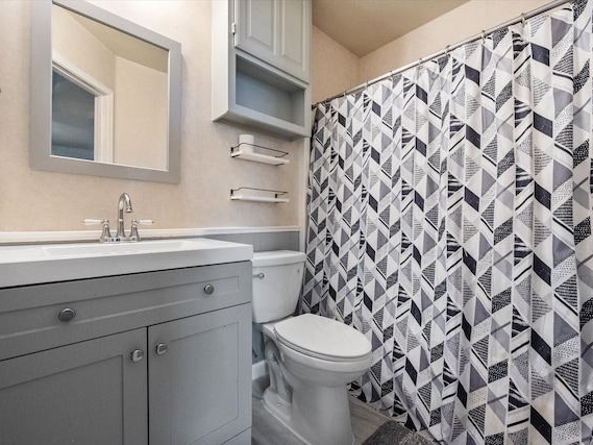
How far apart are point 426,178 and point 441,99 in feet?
1.25

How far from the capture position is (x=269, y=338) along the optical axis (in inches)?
60.0

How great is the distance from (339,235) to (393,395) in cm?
92

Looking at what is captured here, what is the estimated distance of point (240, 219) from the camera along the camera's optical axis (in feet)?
5.58

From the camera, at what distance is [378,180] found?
161cm

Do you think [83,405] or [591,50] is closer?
[83,405]

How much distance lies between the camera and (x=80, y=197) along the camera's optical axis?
3.78 feet

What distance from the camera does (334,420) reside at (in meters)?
1.27

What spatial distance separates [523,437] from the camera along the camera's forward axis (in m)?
1.16

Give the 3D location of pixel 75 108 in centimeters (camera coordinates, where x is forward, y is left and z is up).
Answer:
(113, 92, 47)

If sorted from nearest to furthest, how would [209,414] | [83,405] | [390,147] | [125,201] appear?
[83,405], [209,414], [125,201], [390,147]

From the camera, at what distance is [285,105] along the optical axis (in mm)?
1905

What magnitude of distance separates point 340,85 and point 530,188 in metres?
1.59

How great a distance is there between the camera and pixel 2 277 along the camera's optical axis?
2.07 ft

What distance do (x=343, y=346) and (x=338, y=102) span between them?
1448mm

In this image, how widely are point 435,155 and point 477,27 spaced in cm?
104

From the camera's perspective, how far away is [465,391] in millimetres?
1296

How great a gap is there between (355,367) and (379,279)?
54cm

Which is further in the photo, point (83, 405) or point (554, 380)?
point (554, 380)

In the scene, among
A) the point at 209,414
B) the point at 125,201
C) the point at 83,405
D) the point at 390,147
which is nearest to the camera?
the point at 83,405

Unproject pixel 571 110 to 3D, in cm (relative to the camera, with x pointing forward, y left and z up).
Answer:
(107, -100, 41)

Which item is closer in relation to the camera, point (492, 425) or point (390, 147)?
point (492, 425)

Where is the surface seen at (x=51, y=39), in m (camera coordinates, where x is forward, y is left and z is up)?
(1.07, 0.97, 0.72)
